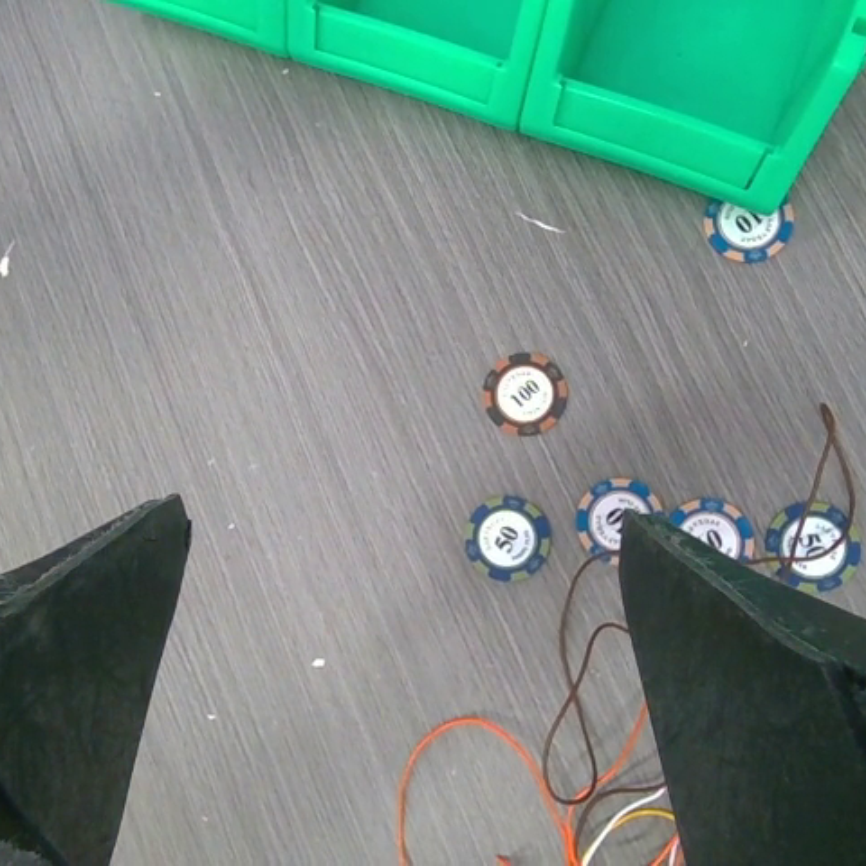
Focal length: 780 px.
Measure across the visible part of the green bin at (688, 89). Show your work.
Physical size ≈ 12.5 cm
Edges: (525, 106), (836, 106)
Size in pixels = 836 - 525 = 311 px
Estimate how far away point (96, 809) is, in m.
0.111
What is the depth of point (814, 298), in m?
0.359
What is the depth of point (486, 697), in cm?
36.8
